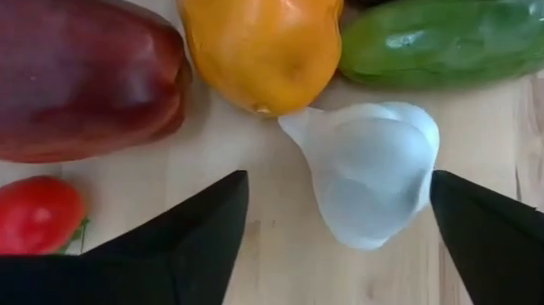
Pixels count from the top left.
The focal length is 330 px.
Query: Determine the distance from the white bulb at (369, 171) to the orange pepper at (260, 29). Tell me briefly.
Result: About 2.3 in, straight-line.
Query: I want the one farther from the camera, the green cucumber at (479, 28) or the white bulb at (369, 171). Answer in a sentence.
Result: The more distant is the green cucumber.
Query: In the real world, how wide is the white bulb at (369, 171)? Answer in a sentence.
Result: It measures about 2.0 in.
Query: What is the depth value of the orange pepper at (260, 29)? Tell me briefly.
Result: Roughly 4.1 in from the viewpoint.
